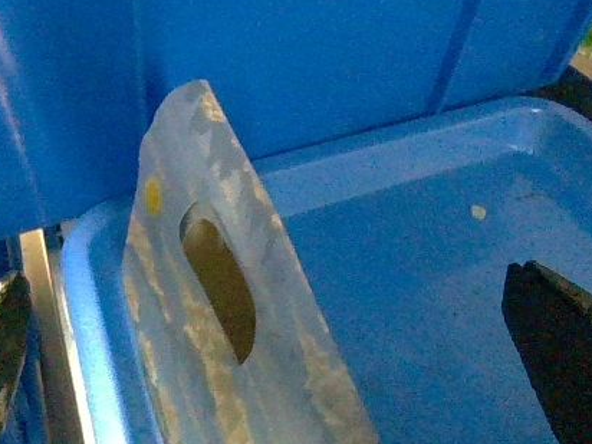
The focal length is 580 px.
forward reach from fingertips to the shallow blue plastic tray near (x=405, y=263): 0.169 meters
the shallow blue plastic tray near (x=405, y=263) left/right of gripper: right
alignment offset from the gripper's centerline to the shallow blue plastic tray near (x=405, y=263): right by 0.093 meters, down by 0.145 meters
